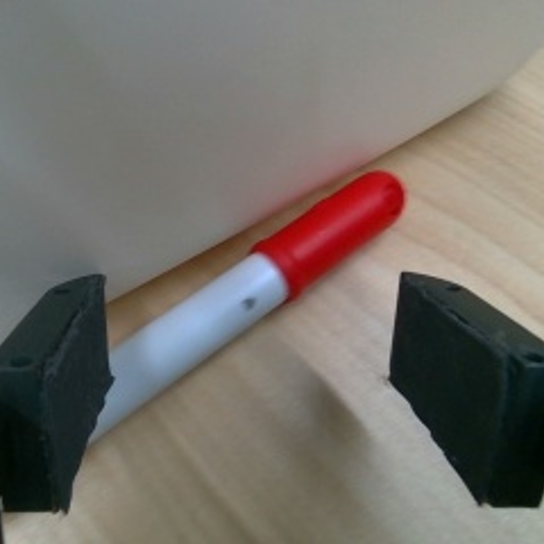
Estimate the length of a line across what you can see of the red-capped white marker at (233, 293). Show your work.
Real span ≈ 1.3 cm
Edge pixels: (222, 277), (253, 321)
Span in the image = √((253 - 222)² + (321 - 277)²) = 54 px
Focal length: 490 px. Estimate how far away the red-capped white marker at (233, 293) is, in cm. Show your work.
Depth = focal length × real span / span in the image = 490 × 1.3 / 54 = 11.8 cm
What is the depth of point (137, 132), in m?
0.078
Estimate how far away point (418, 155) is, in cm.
15.5
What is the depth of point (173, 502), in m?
0.108
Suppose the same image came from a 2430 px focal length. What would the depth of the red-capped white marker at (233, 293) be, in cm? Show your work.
Depth = focal length × real span / span in the image = 2430 × 1.3 / 54 = 58.5 cm
